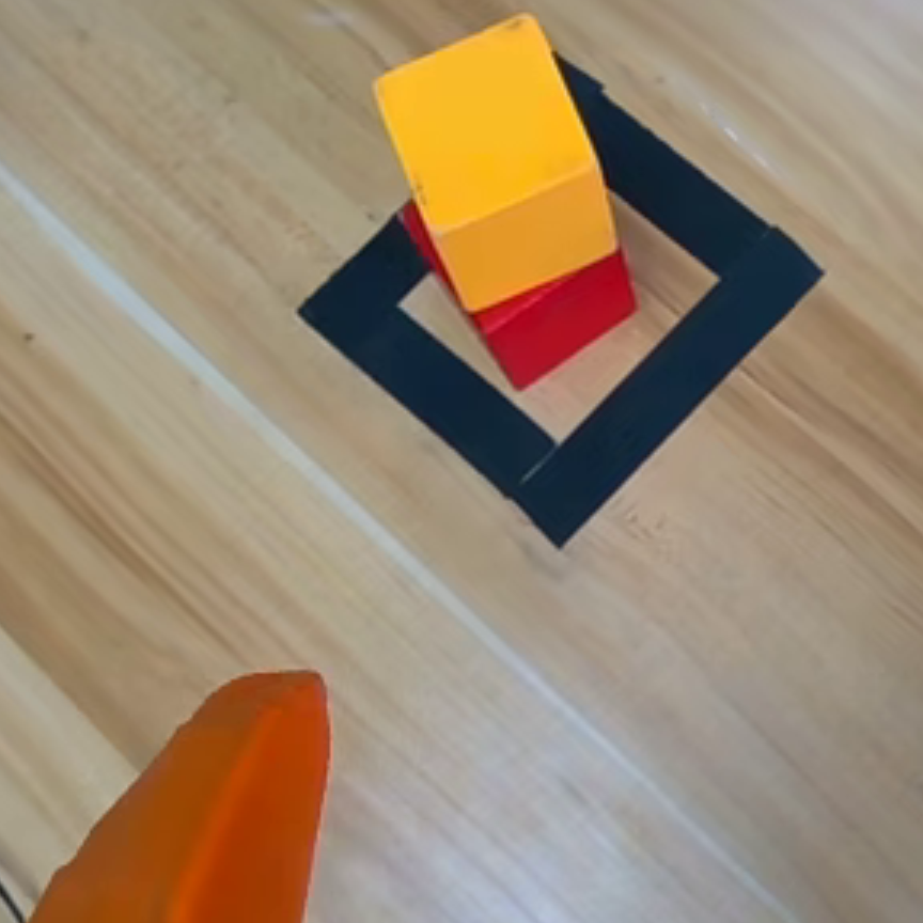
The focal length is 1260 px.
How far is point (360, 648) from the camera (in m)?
0.33
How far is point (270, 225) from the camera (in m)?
0.35
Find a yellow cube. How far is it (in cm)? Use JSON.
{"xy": [482, 116], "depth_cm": 26.5}
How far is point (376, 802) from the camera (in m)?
0.33
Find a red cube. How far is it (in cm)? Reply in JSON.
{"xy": [536, 328], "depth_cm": 31.4}
